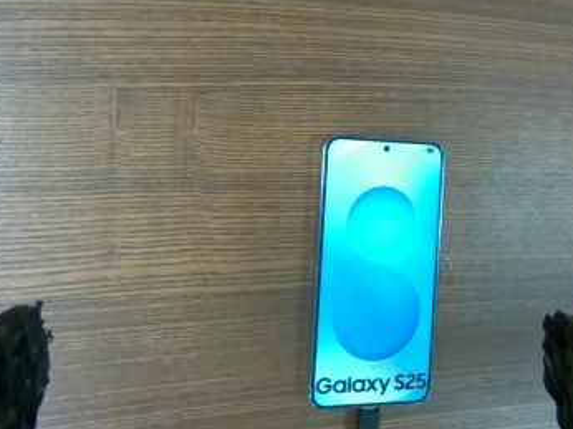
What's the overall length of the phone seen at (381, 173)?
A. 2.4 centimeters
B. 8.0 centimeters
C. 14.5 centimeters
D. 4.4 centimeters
C. 14.5 centimeters
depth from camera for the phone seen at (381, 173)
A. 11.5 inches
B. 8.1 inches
A. 11.5 inches
